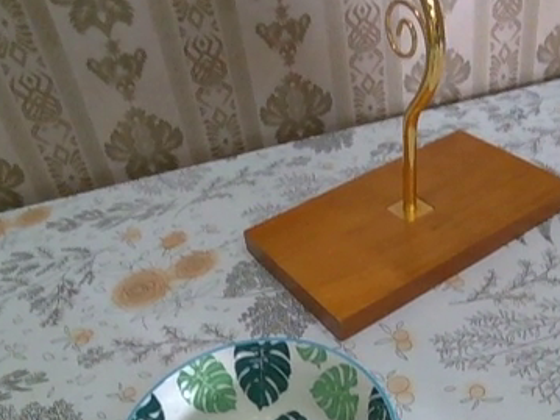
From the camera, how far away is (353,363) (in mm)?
275

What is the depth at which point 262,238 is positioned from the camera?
0.430 meters

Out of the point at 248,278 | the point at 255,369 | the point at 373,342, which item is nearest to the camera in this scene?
the point at 255,369

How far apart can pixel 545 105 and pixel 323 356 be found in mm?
397

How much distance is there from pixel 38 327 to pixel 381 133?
0.331 metres

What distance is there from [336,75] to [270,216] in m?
0.165

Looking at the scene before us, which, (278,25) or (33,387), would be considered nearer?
(33,387)

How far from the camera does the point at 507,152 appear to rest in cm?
47.1

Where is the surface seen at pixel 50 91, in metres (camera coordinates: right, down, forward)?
(-0.187, -0.096, 0.525)

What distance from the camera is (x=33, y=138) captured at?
0.543m

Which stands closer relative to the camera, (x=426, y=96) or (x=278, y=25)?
(x=426, y=96)

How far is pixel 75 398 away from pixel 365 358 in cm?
17.3

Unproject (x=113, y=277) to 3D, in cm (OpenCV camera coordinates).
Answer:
(-12.1, 4.9, 45.0)

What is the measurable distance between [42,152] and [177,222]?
14.7 centimetres

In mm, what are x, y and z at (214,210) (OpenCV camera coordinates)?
(-52, 1, 502)

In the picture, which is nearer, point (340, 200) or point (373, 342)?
point (373, 342)

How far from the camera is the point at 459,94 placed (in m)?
0.605

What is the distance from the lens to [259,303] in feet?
1.318

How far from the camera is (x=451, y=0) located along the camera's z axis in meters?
0.555

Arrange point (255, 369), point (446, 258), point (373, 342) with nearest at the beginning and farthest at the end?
point (255, 369) < point (373, 342) < point (446, 258)

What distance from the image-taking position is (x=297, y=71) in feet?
1.836

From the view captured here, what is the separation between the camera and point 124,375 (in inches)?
14.50

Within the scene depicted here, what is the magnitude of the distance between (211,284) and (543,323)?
0.220 meters
